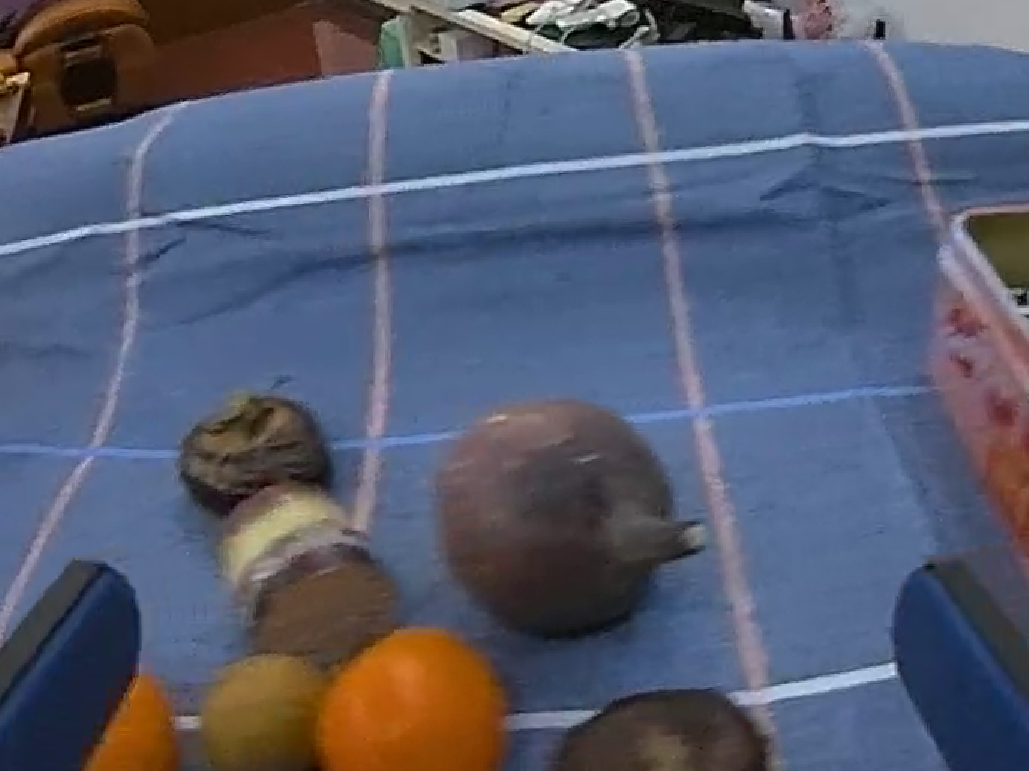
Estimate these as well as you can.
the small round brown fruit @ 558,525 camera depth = 6.7 in
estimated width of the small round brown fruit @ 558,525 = 1.8 in
